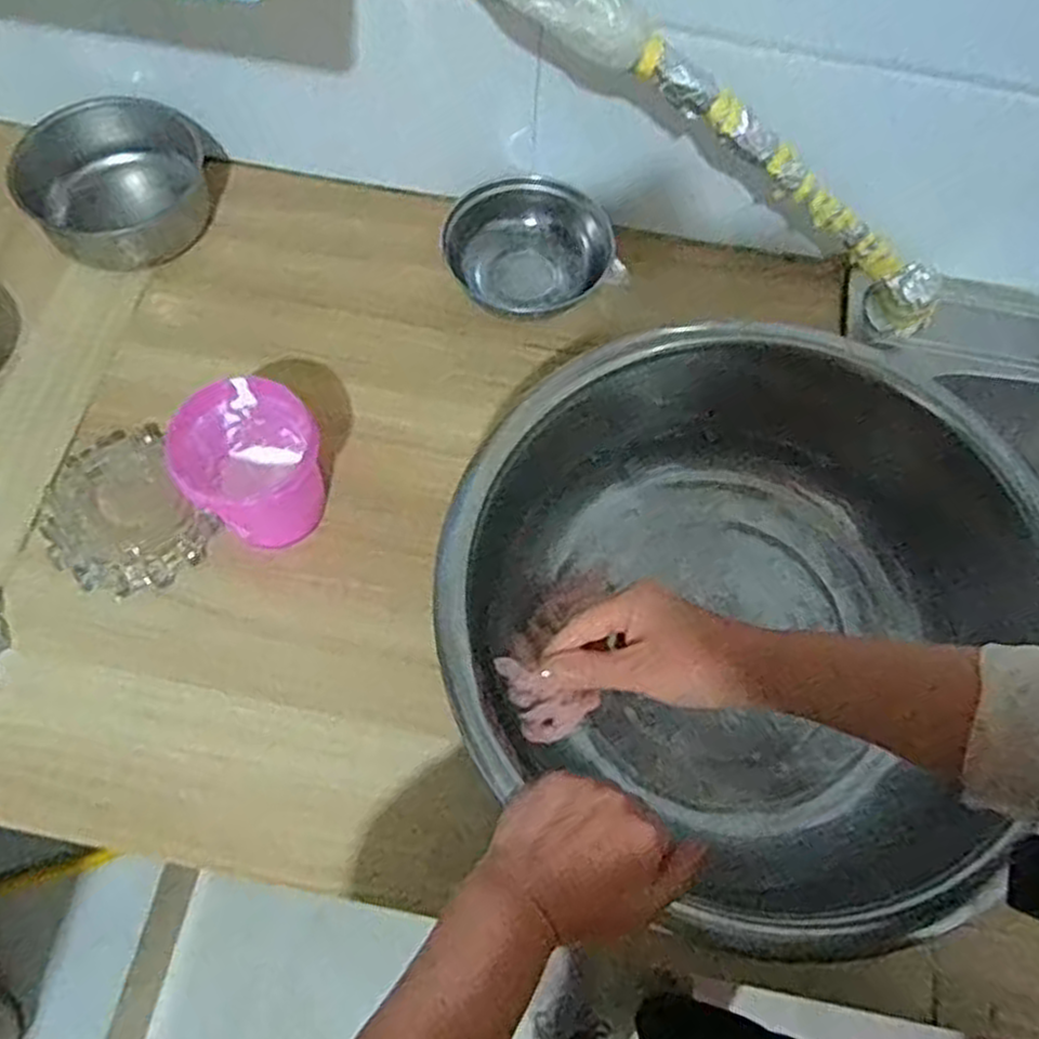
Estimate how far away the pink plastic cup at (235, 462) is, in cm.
57.5
